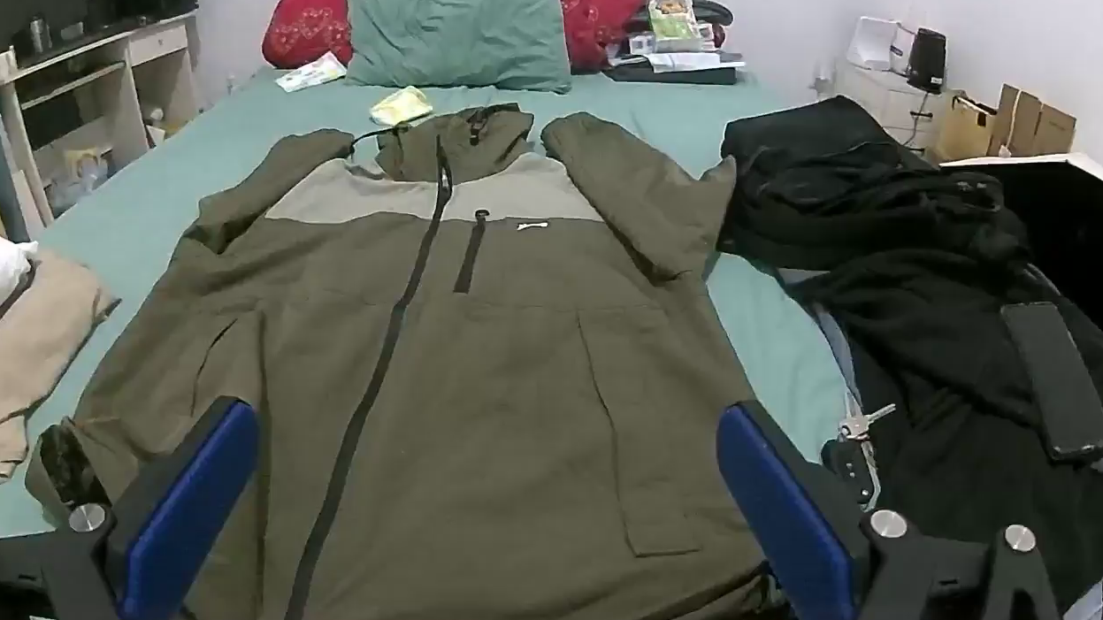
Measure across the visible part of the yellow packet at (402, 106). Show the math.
Real span ≈ 11.8 cm
Edge pixels: (372, 118), (426, 97)
Span in pixels = √((426 − 372)² + (118 − 97)²) = 58 px
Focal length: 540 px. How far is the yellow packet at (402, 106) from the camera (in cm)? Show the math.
Depth = focal length × real span / span in pixels = 540 × 11.8 / 58 = 109.9 cm
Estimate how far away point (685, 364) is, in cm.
41.0
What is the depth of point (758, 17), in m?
1.763
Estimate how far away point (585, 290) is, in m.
0.522
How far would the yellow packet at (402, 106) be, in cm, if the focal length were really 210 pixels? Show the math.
Depth = focal length × real span / span in pixels = 210 × 11.8 / 58 = 42.7 cm
